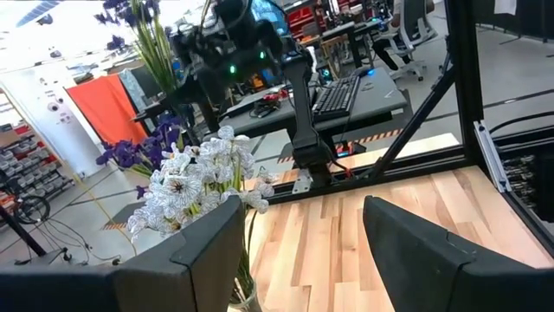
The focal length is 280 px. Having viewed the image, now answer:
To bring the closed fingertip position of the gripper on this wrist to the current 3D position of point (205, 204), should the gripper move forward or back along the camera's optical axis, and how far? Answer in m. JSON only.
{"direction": "forward", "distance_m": 0.158}

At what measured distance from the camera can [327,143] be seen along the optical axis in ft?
3.311

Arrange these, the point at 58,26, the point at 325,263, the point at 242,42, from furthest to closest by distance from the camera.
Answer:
the point at 58,26 > the point at 325,263 > the point at 242,42

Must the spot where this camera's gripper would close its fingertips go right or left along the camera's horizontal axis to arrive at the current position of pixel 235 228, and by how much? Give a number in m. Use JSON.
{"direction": "left", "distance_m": 0.024}

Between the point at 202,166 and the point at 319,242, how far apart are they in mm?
386

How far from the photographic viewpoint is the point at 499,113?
2.305 m

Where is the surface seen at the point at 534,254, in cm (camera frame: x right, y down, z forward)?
(37.7, 14.1, 41.1)

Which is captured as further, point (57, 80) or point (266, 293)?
point (57, 80)

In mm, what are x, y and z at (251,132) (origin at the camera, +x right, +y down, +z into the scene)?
(-107, -102, 1084)

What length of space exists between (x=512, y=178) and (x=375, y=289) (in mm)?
439

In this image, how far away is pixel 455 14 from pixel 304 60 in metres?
0.345

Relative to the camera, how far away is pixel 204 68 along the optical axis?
1.423ft

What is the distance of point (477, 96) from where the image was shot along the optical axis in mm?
557

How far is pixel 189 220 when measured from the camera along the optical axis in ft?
0.942

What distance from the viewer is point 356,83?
49.69 inches

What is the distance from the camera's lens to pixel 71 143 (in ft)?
16.165

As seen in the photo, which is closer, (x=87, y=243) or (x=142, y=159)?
(x=142, y=159)

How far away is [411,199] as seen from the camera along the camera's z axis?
23.97 inches

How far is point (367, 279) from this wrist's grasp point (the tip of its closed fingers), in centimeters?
43.5

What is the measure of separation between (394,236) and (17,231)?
3.635m

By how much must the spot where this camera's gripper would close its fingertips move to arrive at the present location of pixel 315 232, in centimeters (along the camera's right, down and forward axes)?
(7.1, 14.6, 51.9)

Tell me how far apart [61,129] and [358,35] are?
5.072 m

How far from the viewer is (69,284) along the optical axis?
3.6cm

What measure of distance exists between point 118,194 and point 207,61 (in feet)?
13.953

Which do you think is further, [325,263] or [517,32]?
[517,32]

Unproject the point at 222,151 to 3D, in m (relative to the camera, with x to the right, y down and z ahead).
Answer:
(-0.060, -0.008, 0.298)

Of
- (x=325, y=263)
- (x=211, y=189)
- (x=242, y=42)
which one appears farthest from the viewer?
(x=325, y=263)
